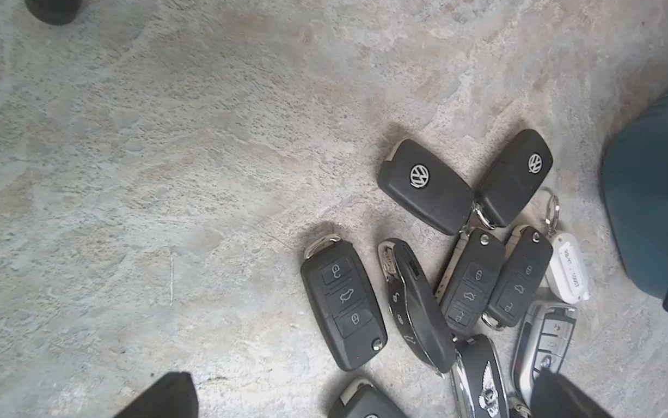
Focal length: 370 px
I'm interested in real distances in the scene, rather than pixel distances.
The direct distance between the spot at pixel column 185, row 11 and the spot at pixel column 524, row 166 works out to 0.209m.
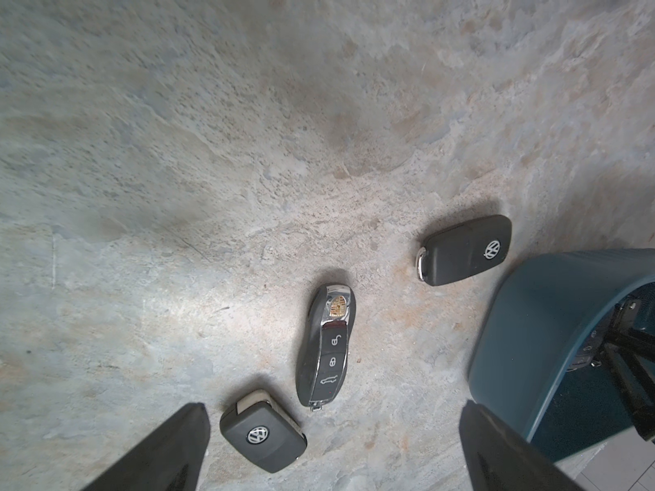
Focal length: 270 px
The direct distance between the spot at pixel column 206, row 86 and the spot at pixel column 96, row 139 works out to 0.044m.
